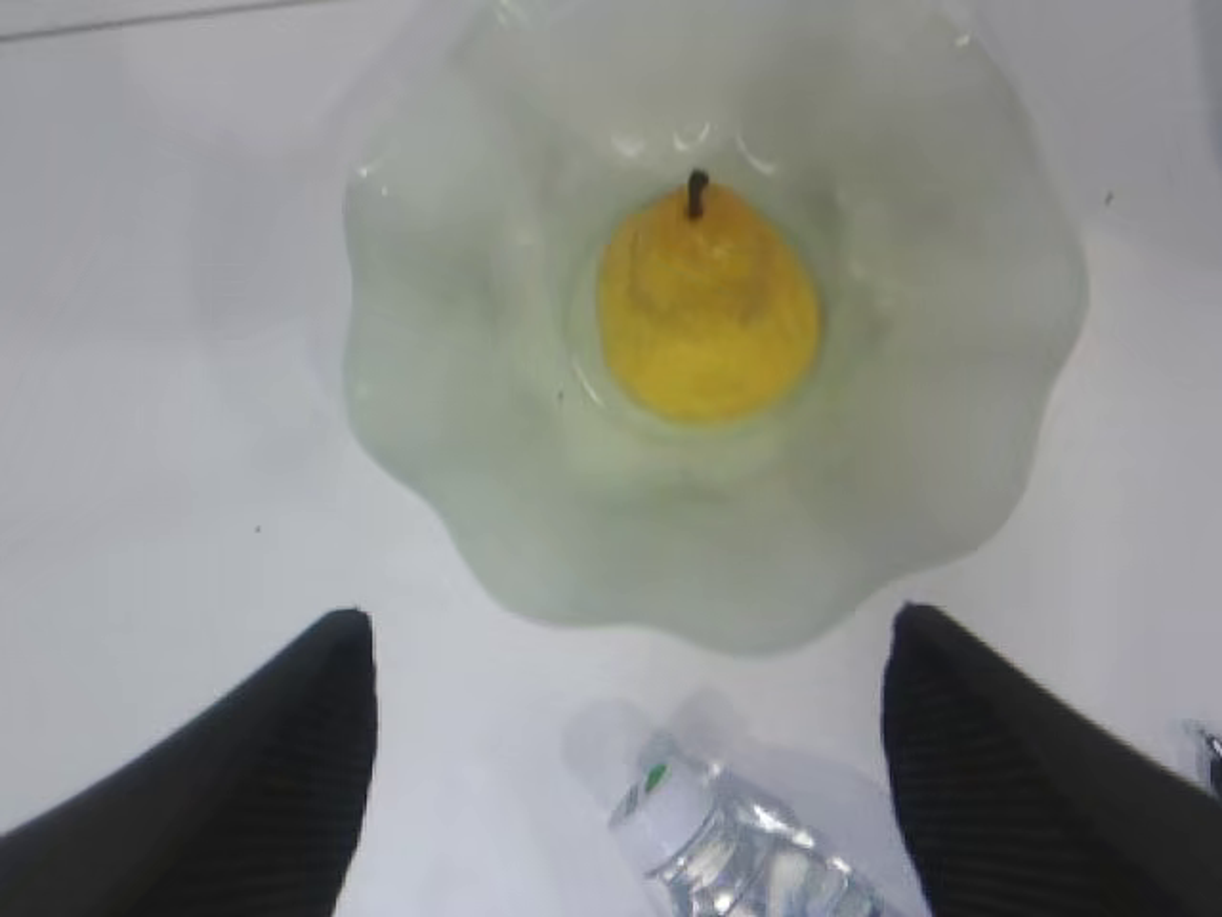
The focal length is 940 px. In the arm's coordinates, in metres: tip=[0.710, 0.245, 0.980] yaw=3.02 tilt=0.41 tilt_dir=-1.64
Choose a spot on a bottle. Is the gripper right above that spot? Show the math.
Bottle: pixel (718, 851)
Spot straight below the gripper: (632, 545)
Offset right in the image ≈ 0.029 m
Offset up in the image ≈ -0.101 m
Image right, in the arm's axes = (cos(yaw), sin(yaw)) = (cos(3.02), sin(3.02)) = (-0.993, 0.121)
Image up, in the arm's axes = (-sin(yaw), cos(yaw)) = (-0.121, -0.993)
Move = offset right × image right + offset up × image up = 0.029 × (-0.993, 0.121) + (-0.101) × (-0.121, -0.993) = (-0.017, 0.104) m
New position = tip + move = (0.710, 0.245) + (-0.017, 0.104) = (0.693, 0.349) m
Length of the move = √((-0.017)² + 0.104²) = 0.105 m
Lined up (within 0.02 m)? 0.105 ≥ 0.02, so no
